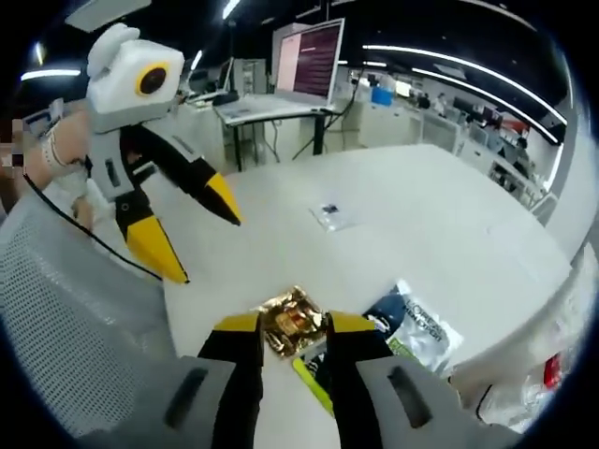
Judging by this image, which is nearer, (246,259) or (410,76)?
(246,259)

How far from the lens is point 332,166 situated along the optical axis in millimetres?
455

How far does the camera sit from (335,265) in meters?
0.238

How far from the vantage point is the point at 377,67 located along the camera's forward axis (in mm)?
3602

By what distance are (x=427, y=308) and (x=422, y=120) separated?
199.6cm

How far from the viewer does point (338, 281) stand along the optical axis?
221 mm

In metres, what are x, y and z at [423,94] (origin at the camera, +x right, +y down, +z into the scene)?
(3.123, -3.241, 3.326)

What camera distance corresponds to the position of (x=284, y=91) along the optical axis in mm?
559

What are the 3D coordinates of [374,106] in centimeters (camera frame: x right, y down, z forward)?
(106.0, -161.9, 218.8)

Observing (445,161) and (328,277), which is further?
(445,161)

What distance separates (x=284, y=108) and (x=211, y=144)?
1371mm

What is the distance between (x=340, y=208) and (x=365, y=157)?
0.280 m

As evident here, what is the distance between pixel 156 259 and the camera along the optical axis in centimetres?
9.3

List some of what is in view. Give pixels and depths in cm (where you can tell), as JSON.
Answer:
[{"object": "gold sachet", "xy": [290, 318], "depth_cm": 18.4}, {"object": "bottle", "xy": [552, 369]}, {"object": "monitor", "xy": [314, 56], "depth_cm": 38.1}]

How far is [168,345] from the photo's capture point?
14.5 cm

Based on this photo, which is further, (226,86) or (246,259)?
(226,86)

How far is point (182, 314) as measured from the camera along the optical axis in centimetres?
17.6

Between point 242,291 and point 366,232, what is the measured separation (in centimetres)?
19.2
